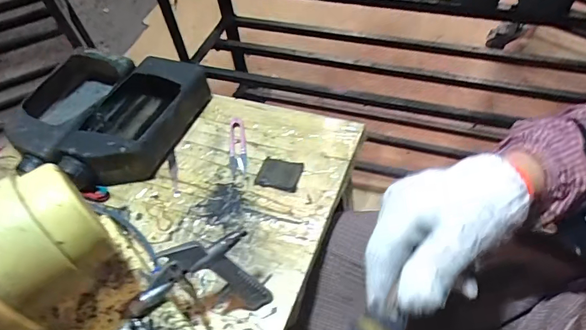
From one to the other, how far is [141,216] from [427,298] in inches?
15.89

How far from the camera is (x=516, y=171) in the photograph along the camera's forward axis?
279 mm

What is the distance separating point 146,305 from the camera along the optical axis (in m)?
0.387

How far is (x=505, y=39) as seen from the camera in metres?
1.370

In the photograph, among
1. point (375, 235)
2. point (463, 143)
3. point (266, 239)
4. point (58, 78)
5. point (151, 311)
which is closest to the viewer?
point (375, 235)

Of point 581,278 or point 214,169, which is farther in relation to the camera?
point 214,169

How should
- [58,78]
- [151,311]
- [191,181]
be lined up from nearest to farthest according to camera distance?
[151,311] < [191,181] < [58,78]

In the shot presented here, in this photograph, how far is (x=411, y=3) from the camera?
0.665 meters

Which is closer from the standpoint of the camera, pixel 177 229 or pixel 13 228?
pixel 13 228

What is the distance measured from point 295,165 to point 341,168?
6.1cm

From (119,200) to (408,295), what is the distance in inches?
17.00

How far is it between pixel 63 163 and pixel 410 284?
18.50 inches

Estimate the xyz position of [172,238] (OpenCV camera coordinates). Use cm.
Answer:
(-14.7, 8.9, 51.0)

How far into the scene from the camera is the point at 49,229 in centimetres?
30.1

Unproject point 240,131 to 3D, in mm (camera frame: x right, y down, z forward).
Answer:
(-77, -48, 608)

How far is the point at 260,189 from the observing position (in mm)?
539

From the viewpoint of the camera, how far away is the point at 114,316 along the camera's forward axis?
1.299 ft

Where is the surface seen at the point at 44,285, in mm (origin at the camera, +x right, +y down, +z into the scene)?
(-178, 86, 303)

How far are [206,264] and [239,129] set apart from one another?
0.263m

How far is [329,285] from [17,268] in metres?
0.330

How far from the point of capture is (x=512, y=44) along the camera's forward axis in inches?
54.58

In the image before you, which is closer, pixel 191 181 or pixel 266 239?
pixel 266 239

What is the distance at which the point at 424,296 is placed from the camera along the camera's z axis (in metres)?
0.238
